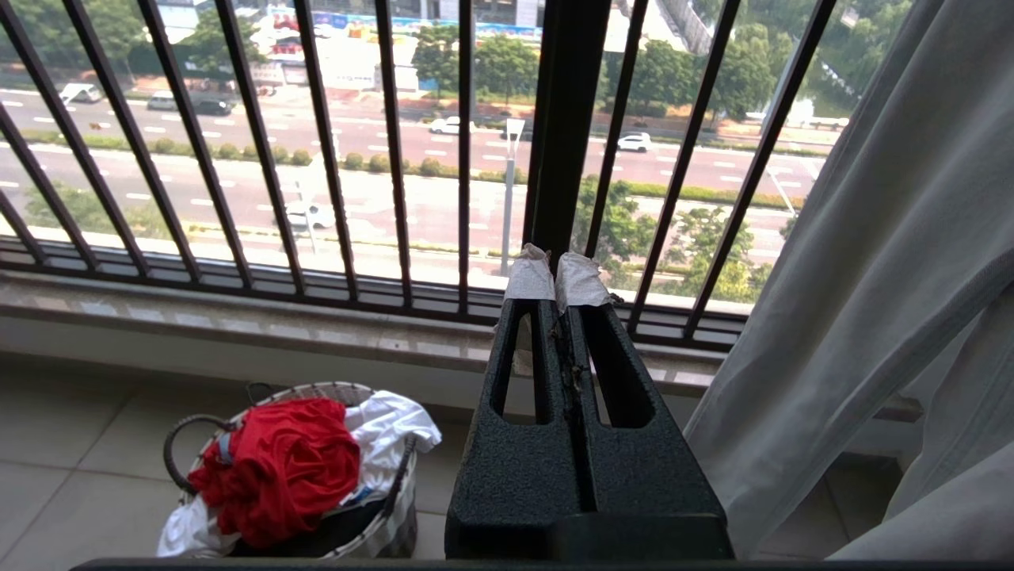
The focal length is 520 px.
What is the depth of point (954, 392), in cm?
40.4
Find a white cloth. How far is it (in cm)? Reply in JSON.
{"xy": [896, 262], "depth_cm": 41.3}
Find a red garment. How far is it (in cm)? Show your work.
Pixel: (287, 480)
Edge pixels: (243, 424), (322, 513)
Span in pixels = √((322 − 243)² + (513 − 424)²) = 119 px
Actual span ≈ 18.0 cm
Distance from the camera = focal length × actual span / span in pixels = 520 × 18.0 / 119 = 78.7 cm
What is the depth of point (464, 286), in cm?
114.1
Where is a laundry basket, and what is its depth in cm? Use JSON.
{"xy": [385, 540], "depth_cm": 82.2}
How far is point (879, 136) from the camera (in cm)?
42.1
